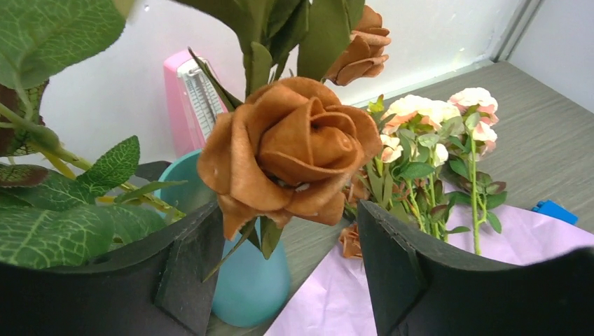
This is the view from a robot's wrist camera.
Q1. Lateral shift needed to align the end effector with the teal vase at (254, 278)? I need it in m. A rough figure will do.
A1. 0.03 metres to the left.

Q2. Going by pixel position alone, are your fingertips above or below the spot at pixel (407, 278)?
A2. Above.

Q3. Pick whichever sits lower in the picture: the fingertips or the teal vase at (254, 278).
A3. The teal vase at (254, 278).

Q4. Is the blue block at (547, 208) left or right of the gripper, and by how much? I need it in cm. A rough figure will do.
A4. 34 centimetres to the right.

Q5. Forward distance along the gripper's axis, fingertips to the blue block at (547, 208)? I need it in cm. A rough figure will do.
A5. 13 centimetres.

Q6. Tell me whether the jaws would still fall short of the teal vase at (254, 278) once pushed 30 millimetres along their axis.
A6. No.

